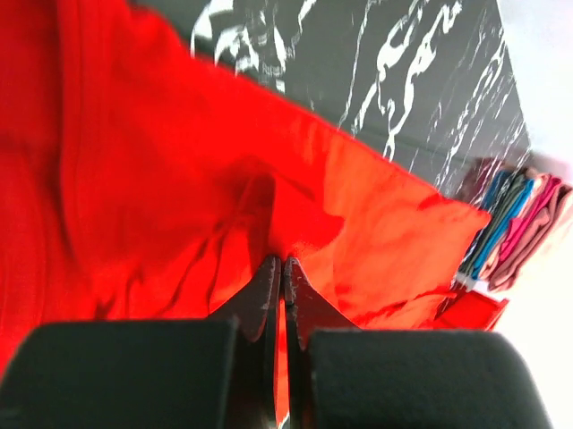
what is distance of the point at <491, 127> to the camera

Approximately 403 mm

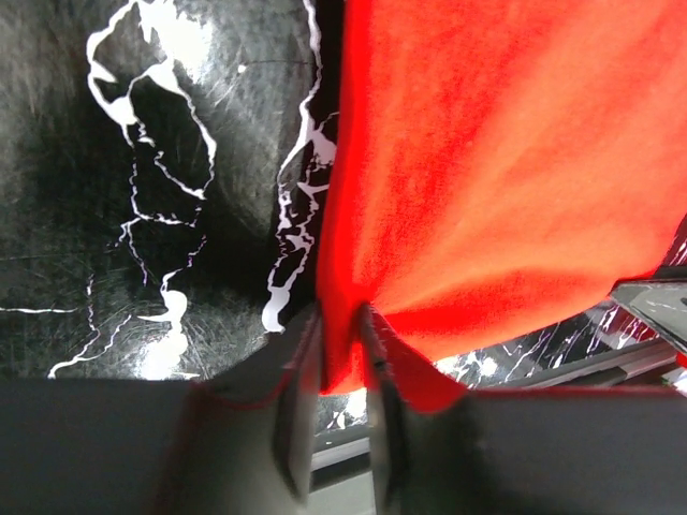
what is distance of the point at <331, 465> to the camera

Approximately 222 mm

